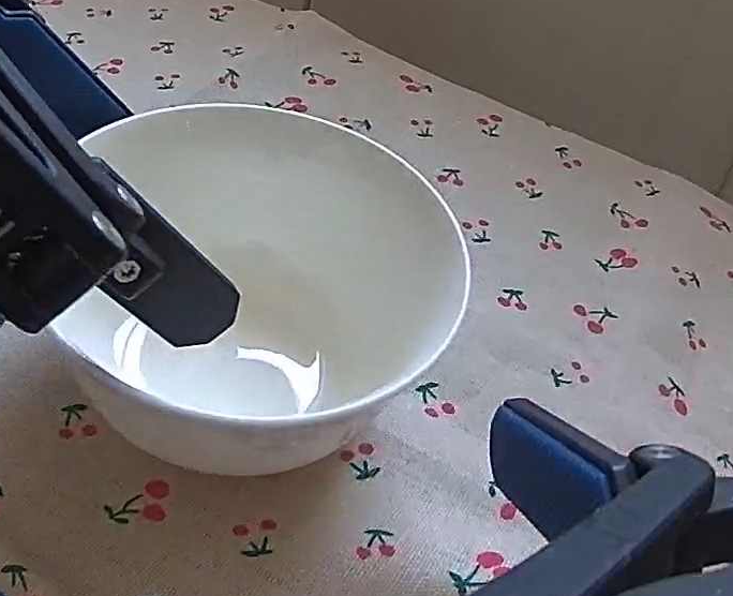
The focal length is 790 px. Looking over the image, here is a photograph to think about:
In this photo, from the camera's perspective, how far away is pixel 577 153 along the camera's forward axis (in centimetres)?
35.1

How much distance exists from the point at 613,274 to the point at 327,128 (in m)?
0.133

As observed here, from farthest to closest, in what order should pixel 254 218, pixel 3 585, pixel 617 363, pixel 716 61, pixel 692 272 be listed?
pixel 716 61 → pixel 692 272 → pixel 617 363 → pixel 254 218 → pixel 3 585

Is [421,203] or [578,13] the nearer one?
[421,203]

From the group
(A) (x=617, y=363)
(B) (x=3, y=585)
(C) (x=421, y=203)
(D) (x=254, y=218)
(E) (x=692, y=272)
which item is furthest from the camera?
(E) (x=692, y=272)

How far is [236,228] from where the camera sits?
0.239 metres

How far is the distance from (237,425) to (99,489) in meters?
0.061

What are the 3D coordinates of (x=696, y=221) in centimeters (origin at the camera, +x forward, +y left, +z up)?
(32.8, -14.5, 3.0)

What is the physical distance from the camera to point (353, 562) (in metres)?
0.193

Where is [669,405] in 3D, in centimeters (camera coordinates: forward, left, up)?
(25.4, -10.2, -3.7)

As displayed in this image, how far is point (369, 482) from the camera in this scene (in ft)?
0.696

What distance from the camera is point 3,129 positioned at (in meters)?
0.094

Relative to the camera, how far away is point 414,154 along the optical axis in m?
0.327

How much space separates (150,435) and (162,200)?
82mm

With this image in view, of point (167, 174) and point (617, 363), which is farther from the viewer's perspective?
point (617, 363)

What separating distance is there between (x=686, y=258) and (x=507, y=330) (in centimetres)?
9.8

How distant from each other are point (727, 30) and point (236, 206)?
446 millimetres

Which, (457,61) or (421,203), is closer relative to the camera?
(421,203)

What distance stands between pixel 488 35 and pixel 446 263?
45.5 centimetres

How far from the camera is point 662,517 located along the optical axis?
0.280 feet

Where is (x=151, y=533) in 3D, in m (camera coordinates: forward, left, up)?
(0.187, 0.051, -0.059)

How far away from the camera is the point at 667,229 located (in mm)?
322

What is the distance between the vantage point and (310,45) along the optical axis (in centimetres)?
37.2
